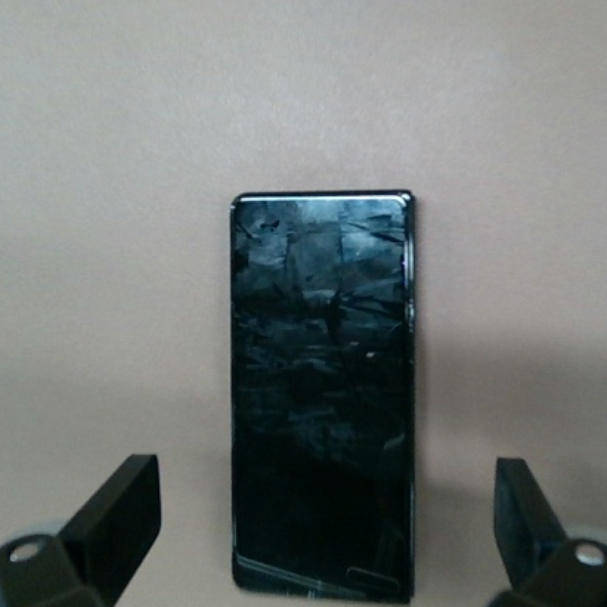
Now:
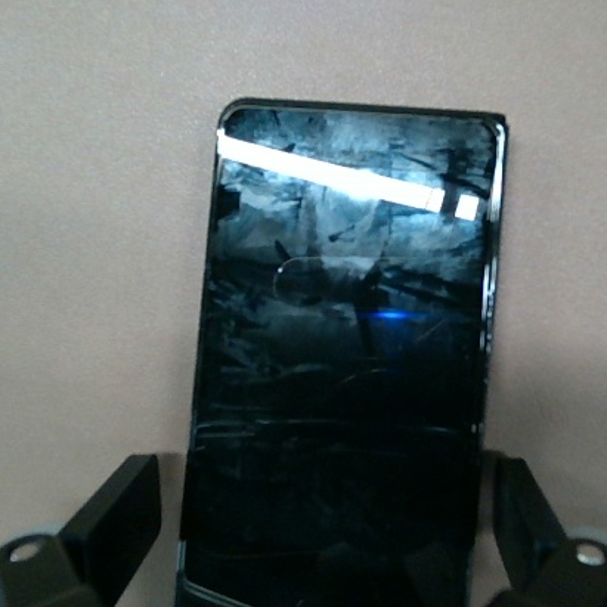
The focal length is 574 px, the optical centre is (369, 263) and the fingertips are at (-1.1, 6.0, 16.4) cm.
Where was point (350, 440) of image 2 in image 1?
[332, 404]
